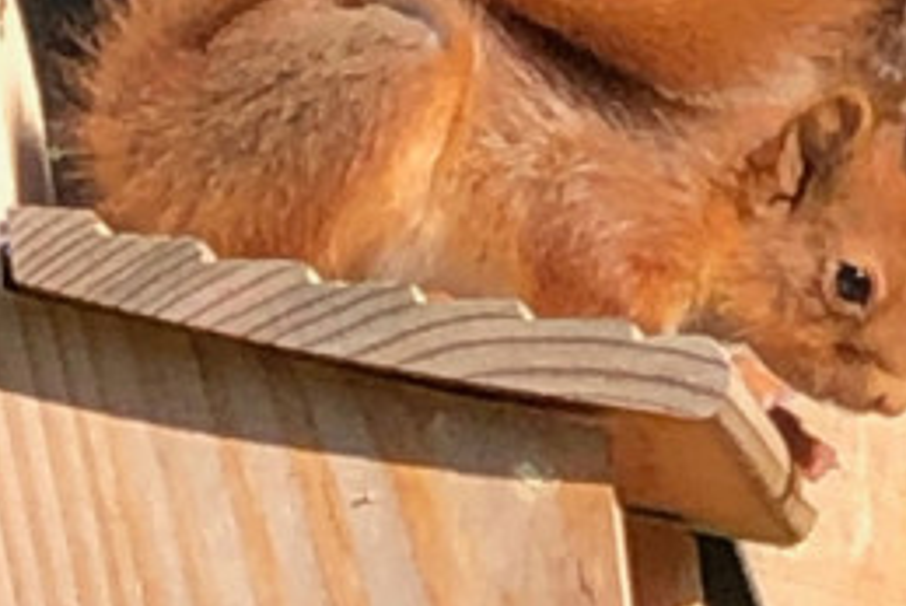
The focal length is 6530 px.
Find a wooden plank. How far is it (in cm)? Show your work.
Pixel: (456, 341)
Endpoints: (8, 222), (806, 488)
Size in the image = sqrt((806 - 8)^2 + (488 - 222)^2) = 841 px
Physical size ≈ 17.0 cm
Distance = focal length * physical size / size in the image = 6530 * 17.0 / 841 = 132.0 cm
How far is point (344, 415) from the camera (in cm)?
133.5
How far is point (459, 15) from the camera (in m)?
1.552
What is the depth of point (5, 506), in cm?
134.2
